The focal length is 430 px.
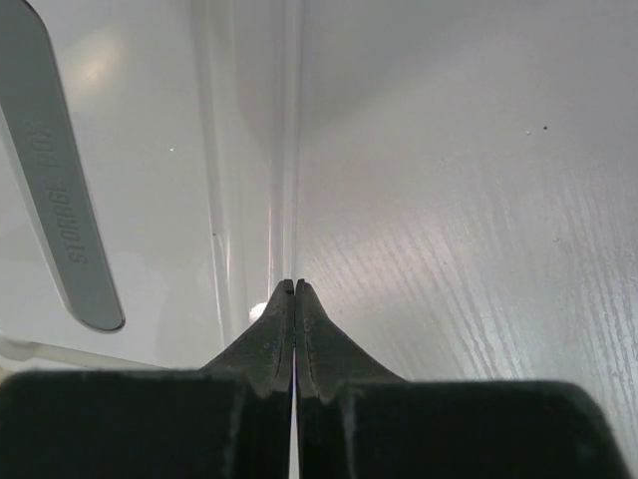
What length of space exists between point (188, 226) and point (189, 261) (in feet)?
0.07

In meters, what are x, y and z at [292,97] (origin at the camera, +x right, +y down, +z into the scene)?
(-0.010, -0.054, 0.162)

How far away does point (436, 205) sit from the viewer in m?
0.18

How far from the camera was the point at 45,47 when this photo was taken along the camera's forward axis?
16.4 cm

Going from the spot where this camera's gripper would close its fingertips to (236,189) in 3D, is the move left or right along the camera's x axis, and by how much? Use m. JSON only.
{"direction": "left", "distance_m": 0.028}

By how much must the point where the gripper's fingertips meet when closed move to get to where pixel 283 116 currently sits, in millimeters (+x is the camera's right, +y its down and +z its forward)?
(-5, -65, 17)

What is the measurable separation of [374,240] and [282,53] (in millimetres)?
86

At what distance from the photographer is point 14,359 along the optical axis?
27.5cm

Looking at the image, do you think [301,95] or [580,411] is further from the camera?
[301,95]

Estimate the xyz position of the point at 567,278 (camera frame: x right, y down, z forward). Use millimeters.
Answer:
(105, 17, 186)

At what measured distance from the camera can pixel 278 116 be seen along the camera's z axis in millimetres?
166

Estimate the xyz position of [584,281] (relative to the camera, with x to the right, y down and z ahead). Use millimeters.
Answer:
(112, 18, 186)

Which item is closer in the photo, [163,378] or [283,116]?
[163,378]

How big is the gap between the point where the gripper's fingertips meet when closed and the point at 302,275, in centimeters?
6.1

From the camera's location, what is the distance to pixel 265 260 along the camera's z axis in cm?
20.6

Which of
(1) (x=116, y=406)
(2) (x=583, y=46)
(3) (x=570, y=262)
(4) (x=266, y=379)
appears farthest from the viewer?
(3) (x=570, y=262)

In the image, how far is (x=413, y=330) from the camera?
0.22 metres

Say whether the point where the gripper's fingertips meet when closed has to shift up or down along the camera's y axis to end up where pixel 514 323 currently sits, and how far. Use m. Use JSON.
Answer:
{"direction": "down", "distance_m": 0.022}

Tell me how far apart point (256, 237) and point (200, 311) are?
0.204ft

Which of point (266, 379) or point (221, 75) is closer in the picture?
point (266, 379)

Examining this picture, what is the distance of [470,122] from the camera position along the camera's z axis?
15.8 cm

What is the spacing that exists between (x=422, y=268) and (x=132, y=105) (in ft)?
0.47

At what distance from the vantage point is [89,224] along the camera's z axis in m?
0.21

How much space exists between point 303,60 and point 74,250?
158 mm

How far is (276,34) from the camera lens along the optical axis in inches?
5.95

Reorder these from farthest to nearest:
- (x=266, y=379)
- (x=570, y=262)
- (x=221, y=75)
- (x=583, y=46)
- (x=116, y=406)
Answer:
(x=570, y=262)
(x=221, y=75)
(x=583, y=46)
(x=266, y=379)
(x=116, y=406)

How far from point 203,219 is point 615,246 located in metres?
0.17
